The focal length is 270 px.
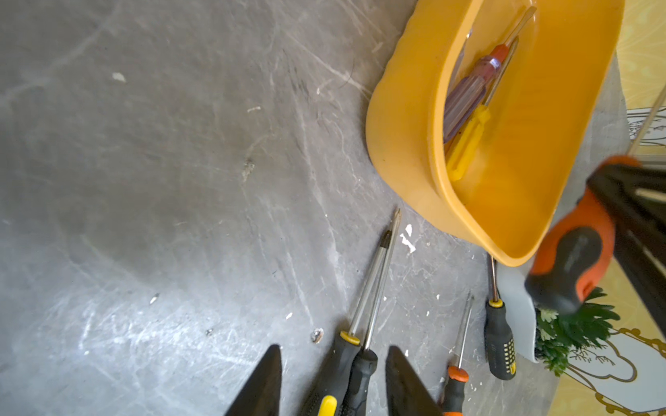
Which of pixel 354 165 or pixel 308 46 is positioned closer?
pixel 308 46

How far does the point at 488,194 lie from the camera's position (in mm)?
244

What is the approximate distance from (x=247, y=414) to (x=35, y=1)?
0.142 metres

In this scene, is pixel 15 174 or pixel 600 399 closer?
pixel 15 174

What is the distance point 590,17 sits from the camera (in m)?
0.234

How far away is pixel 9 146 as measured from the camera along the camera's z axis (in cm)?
9.3

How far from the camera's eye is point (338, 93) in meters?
0.163

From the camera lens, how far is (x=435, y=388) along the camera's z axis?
27.9 cm

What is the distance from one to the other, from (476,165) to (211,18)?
0.234 metres

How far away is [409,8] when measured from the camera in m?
0.183

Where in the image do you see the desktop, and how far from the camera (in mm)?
(108, 182), 109 mm

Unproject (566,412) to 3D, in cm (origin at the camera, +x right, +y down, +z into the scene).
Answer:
(49.6, 40.9, 58.0)

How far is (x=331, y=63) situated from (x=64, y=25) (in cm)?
11.5

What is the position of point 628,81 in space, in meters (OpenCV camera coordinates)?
(0.547, -0.219, 0.506)

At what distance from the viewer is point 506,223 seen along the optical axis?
0.223 meters

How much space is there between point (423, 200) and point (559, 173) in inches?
5.34

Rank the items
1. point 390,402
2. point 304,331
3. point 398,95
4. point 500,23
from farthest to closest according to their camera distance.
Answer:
point 500,23
point 304,331
point 398,95
point 390,402

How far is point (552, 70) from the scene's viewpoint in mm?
250
